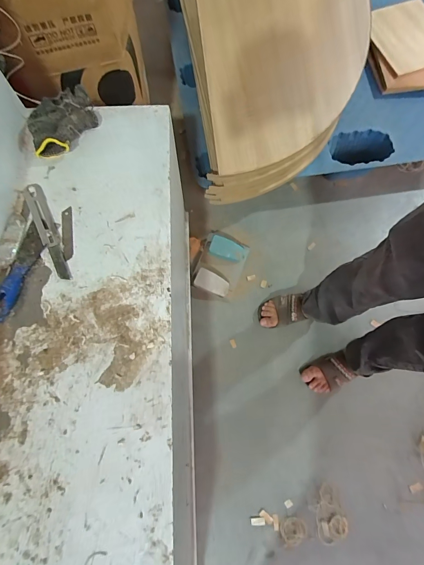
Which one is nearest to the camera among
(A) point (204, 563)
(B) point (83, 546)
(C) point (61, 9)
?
(B) point (83, 546)

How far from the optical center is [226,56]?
92.6 cm

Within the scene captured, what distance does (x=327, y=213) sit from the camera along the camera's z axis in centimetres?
112.4

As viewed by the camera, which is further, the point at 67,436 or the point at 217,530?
the point at 217,530

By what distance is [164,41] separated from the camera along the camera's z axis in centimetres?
135.8

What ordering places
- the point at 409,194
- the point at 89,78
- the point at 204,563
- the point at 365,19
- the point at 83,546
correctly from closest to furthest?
1. the point at 83,546
2. the point at 89,78
3. the point at 204,563
4. the point at 365,19
5. the point at 409,194

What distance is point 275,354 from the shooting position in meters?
0.981

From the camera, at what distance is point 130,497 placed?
1.347 ft

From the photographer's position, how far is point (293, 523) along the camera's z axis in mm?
818

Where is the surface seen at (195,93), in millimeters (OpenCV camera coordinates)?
(-60, -672, 1090)

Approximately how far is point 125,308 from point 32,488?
269 mm

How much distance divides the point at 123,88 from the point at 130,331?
590mm

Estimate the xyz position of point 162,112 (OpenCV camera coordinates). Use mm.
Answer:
(-96, -327, 591)

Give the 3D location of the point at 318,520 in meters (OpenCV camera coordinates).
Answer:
(0.285, 0.641, 0.824)

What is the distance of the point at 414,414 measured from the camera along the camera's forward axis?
3.005 ft

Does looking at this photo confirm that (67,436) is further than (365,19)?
No

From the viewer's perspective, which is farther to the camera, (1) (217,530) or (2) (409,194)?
(2) (409,194)

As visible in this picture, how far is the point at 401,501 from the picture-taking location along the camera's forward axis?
2.758 ft

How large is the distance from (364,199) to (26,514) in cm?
125.6

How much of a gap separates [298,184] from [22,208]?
89.8 cm

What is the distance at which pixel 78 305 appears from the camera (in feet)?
1.580

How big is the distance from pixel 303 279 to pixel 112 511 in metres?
0.840

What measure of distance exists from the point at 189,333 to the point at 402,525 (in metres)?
0.769
